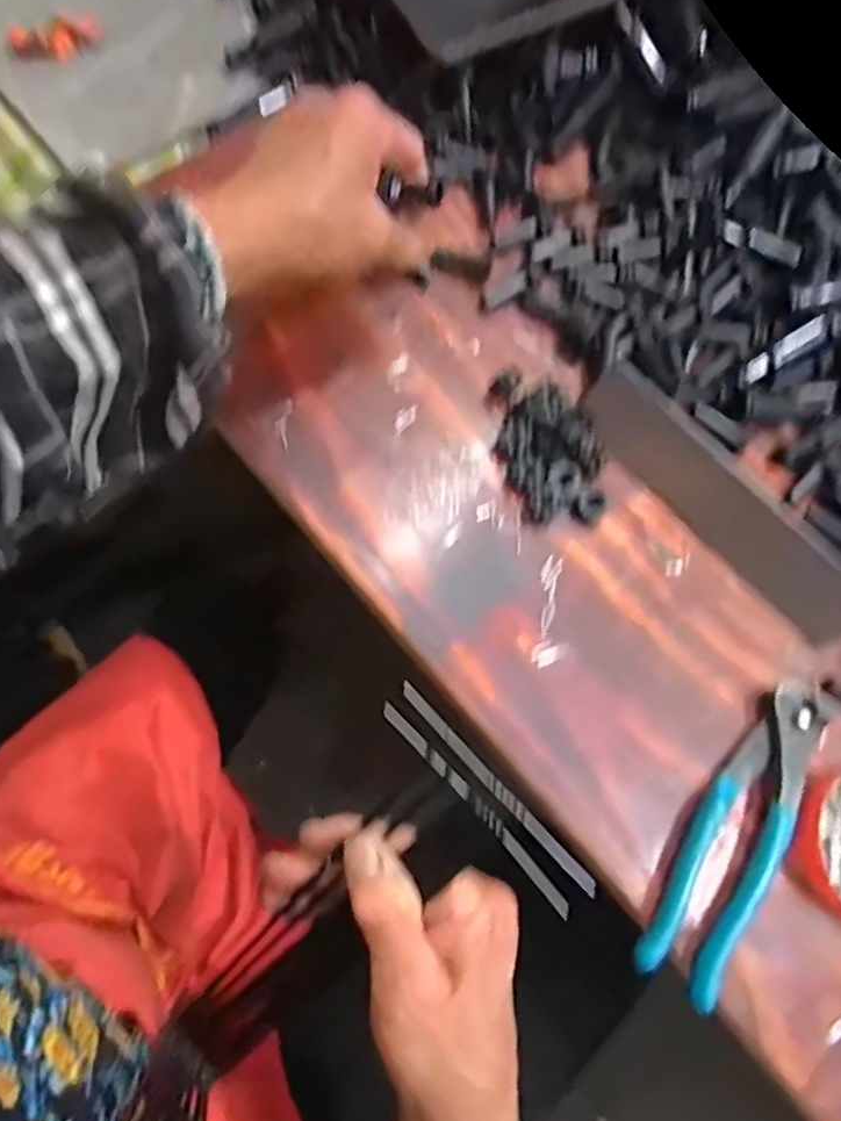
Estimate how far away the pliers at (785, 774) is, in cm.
32.8
